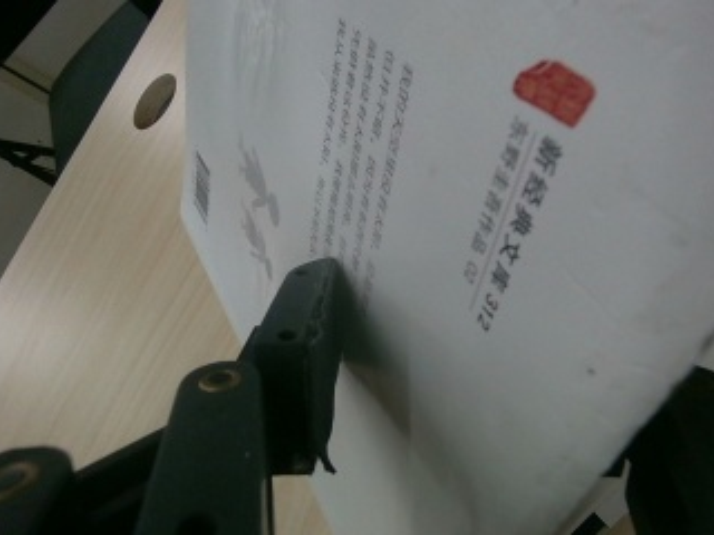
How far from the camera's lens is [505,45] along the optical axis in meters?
0.07

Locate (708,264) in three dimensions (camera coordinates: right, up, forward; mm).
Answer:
(37, 0, 50)

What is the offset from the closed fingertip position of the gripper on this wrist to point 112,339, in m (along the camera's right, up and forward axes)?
(-0.166, -0.037, 0.192)

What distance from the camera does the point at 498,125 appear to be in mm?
67

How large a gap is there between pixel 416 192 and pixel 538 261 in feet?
0.09

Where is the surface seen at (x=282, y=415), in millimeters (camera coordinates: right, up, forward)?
(-11, -23, 75)

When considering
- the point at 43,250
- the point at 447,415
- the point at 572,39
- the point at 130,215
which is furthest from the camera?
the point at 43,250

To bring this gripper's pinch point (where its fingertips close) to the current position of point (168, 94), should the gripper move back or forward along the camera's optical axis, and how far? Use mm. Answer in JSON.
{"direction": "forward", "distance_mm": 260}

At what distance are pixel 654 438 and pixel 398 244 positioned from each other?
50 mm

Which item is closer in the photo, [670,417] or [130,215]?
[670,417]

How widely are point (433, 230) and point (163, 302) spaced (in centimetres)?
24.5

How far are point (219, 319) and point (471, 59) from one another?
21.5cm

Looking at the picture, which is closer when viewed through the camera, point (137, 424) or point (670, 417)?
point (670, 417)

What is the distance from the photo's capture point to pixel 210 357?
0.821ft

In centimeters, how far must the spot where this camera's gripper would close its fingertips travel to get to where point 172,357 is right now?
19.7

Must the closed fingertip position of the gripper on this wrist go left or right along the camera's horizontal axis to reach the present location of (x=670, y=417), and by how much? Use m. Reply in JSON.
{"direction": "right", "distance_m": 0.028}

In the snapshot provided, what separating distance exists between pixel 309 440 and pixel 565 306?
43mm

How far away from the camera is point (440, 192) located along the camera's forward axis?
0.08m

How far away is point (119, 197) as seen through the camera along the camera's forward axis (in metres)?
0.36

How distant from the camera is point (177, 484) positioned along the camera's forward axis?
5.2 centimetres

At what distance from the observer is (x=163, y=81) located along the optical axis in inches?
15.10

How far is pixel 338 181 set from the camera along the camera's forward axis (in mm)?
103

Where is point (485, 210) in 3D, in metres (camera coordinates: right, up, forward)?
(0.019, 0.008, 0.069)

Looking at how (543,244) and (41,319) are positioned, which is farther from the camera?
(41,319)

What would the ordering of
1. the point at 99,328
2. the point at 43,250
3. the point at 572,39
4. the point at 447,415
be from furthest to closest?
the point at 43,250, the point at 99,328, the point at 447,415, the point at 572,39

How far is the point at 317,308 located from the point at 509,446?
3.8cm

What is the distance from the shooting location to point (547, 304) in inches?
2.44
